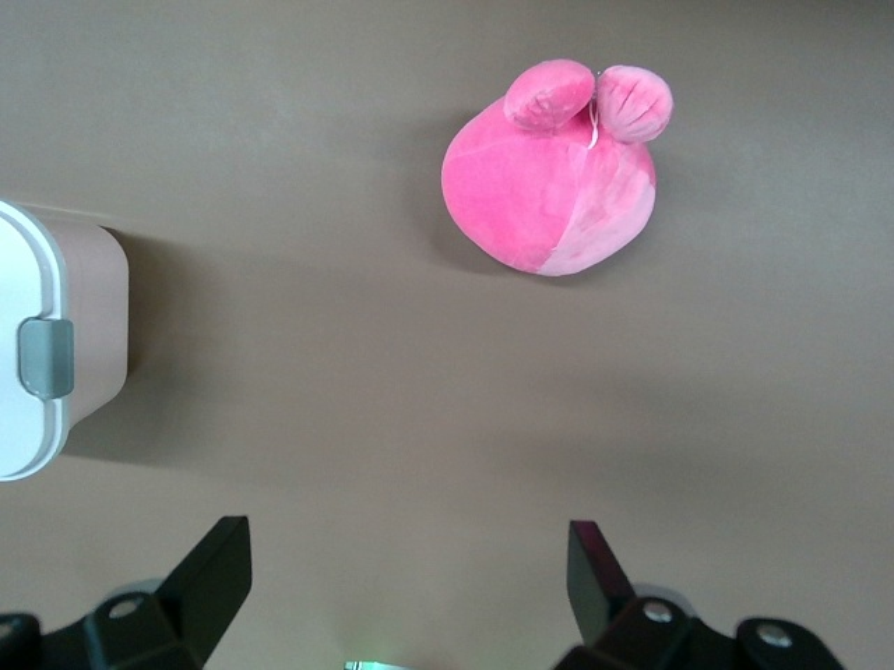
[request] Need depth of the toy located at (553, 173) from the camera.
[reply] Looks like 0.40 metres.
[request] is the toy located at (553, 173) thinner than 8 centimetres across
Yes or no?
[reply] No.
